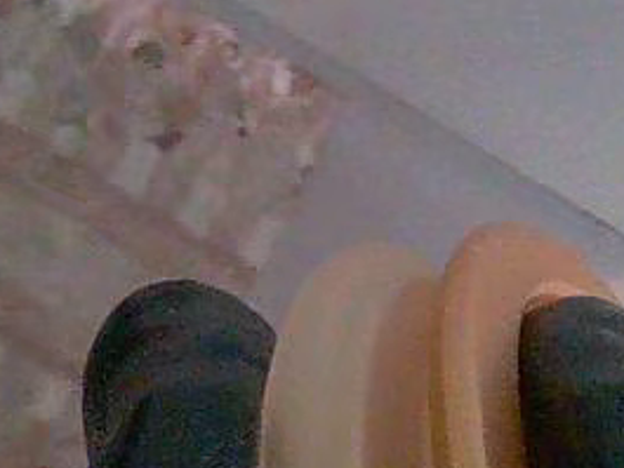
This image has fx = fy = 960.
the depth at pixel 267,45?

Estimated at 25.8 in.

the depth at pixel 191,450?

Estimated at 2.5 in.

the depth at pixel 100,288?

Estimated at 25.6 in.

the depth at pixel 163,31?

Estimated at 25.8 in.

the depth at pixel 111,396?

Estimated at 3.0 in.

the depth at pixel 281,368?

Estimated at 3.1 in.

